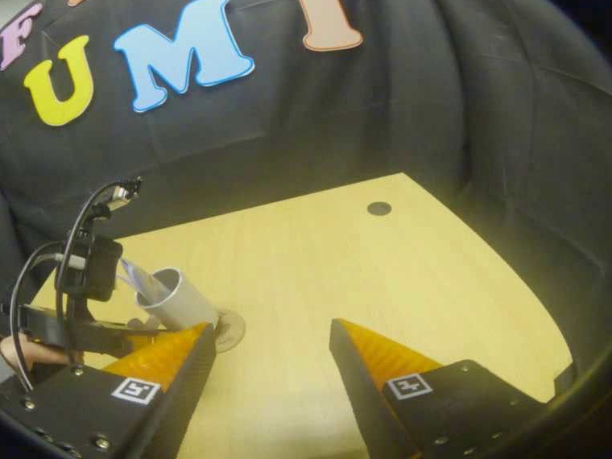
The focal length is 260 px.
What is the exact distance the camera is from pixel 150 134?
578 mm

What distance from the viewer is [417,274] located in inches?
15.33

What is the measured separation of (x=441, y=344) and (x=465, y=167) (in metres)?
0.60

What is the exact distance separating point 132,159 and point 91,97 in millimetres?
286

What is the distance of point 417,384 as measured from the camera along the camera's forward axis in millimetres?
74

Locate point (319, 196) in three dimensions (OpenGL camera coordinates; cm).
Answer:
(3.6, 9.8, -67.2)

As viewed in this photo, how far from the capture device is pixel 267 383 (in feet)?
0.90

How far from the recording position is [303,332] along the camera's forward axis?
0.34m

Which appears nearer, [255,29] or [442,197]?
[255,29]

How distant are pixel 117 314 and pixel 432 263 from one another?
23.45 inches

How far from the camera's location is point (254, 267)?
18.76 inches

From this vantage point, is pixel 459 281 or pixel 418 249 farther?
pixel 418 249

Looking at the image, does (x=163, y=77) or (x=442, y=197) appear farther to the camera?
(x=442, y=197)

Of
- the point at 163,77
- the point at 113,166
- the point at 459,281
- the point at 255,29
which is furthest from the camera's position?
the point at 113,166

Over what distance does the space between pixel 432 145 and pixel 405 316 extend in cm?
53.2

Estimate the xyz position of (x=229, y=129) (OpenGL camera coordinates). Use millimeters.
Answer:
(-185, 285, -584)

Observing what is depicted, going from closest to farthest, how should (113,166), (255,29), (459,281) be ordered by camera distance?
(459,281), (255,29), (113,166)

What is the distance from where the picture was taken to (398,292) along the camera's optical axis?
36.8 cm

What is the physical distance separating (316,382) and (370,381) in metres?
0.23

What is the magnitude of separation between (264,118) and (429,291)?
54.7 cm

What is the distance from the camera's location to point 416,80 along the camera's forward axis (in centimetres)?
51.2

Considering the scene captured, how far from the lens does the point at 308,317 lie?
1.185ft

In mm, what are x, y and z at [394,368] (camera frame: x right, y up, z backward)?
(41, -69, -94)
